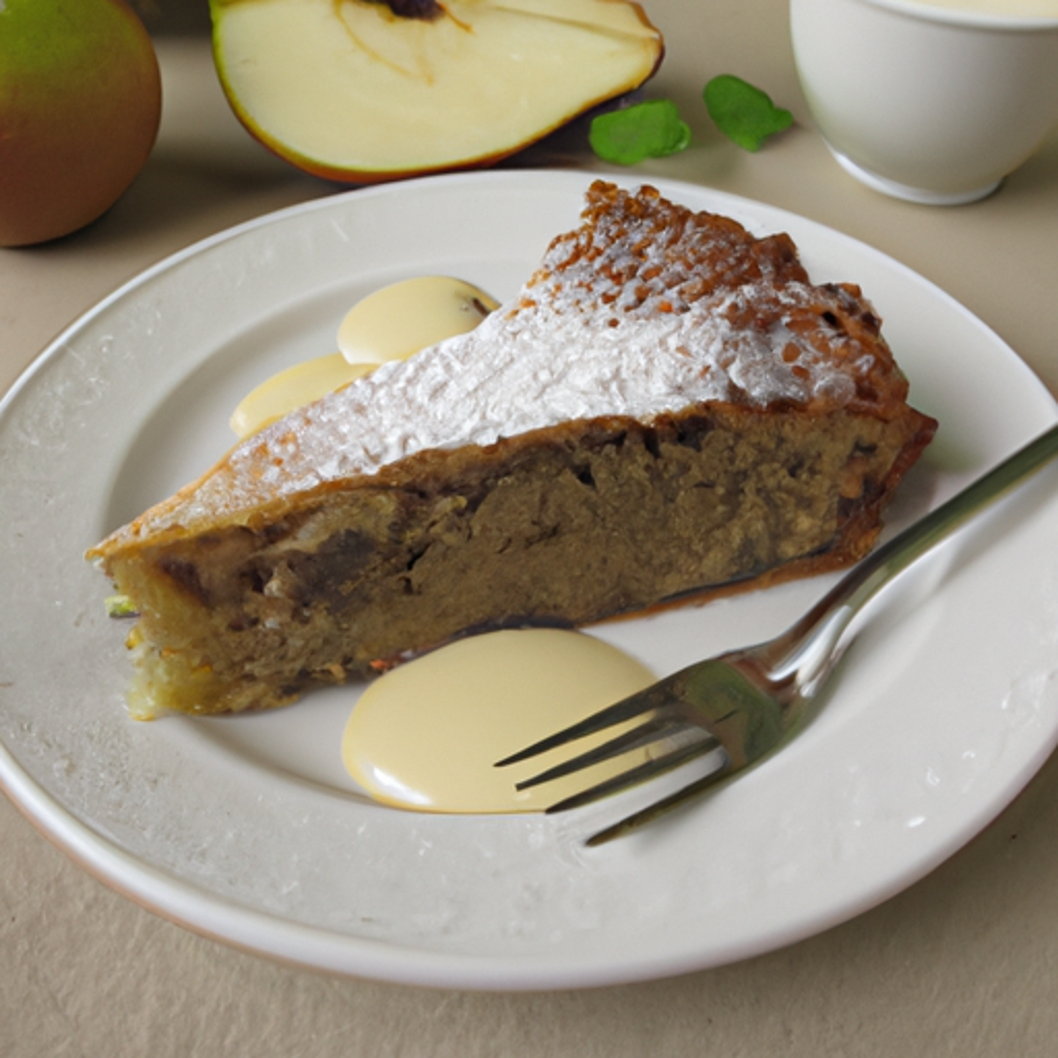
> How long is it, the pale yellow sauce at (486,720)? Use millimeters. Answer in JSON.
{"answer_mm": 47}
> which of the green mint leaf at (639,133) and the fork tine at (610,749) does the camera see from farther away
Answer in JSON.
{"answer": "green mint leaf"}
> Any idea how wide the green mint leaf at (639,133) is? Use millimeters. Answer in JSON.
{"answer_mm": 12}
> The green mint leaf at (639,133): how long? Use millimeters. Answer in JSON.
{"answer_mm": 21}
